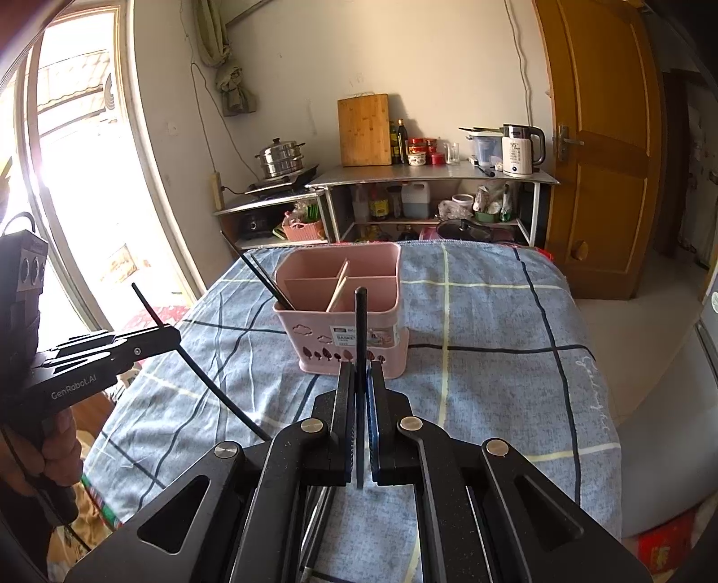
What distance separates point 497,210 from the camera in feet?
4.48

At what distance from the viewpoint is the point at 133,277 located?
296.2 cm

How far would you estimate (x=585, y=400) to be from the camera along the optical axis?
237 millimetres

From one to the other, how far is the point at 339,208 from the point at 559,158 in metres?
1.19

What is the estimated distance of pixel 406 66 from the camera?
1.13m

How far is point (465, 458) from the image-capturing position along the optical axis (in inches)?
2.57

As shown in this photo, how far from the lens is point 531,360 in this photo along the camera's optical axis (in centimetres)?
31.4

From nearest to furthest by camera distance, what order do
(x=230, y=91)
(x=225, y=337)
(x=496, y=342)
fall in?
(x=496, y=342)
(x=225, y=337)
(x=230, y=91)

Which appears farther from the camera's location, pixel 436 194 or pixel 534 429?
pixel 436 194

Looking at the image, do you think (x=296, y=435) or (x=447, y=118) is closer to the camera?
(x=296, y=435)

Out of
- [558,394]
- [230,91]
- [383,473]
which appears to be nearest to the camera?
[383,473]

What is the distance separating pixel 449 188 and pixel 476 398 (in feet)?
4.99

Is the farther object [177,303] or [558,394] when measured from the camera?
[177,303]

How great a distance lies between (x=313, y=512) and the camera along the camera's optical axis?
0.713 ft

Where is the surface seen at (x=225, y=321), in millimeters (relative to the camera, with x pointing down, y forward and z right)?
(41, 503, -261)

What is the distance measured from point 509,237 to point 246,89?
6.400ft

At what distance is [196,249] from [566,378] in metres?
1.71

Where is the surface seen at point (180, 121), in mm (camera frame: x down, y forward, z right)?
(-1017, 1070, -997)

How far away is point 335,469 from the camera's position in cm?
6.5

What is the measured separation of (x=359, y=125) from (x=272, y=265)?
1.21 meters

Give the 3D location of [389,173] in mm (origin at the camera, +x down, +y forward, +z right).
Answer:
(-644, 1282, 162)

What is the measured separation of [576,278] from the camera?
124.2 cm

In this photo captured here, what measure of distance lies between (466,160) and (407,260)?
3.934 ft
